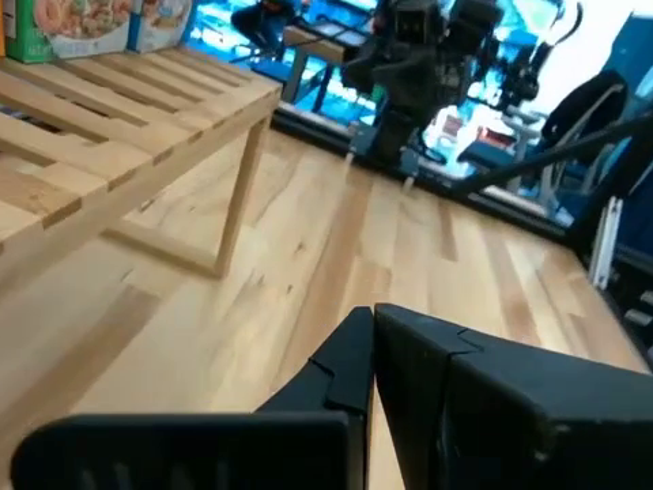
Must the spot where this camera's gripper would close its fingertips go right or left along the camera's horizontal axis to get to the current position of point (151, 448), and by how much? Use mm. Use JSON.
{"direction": "left", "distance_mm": 25}

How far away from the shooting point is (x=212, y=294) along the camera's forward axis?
35.7cm

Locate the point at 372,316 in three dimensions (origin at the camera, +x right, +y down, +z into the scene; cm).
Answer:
(1.0, 1.6, 9.6)

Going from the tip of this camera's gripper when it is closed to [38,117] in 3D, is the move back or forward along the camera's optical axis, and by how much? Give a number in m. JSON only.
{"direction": "forward", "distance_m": 0.041}

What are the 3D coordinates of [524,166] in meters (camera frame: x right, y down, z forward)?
(0.337, -0.133, 0.746)

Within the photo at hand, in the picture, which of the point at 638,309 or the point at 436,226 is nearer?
the point at 436,226

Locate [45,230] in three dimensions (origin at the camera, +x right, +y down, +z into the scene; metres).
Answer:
(-0.071, -0.004, 0.111)

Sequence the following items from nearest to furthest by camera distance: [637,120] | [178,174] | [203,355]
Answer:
[178,174] → [203,355] → [637,120]

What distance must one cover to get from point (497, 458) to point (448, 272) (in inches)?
20.00

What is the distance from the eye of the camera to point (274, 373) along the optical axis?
313mm

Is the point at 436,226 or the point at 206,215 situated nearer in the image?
the point at 206,215

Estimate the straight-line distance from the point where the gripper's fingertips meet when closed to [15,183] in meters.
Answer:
0.098

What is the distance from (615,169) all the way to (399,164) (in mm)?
379

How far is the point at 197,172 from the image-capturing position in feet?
1.692

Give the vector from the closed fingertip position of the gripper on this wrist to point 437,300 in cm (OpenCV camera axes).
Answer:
(10.7, 3.9, 36.1)

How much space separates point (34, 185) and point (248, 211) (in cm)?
36.7

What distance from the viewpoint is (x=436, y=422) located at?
0.201ft

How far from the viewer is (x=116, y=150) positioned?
0.480 ft

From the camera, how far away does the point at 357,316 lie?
9.3 cm

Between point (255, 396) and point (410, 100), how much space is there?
401mm

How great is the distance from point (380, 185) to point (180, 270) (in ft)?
1.342

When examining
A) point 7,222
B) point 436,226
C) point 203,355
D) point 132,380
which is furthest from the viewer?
point 436,226

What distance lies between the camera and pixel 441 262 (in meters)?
0.552

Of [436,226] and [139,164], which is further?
[436,226]

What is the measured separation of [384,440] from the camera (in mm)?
300

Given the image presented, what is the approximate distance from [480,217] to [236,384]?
579 mm

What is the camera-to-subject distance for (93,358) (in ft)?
0.889
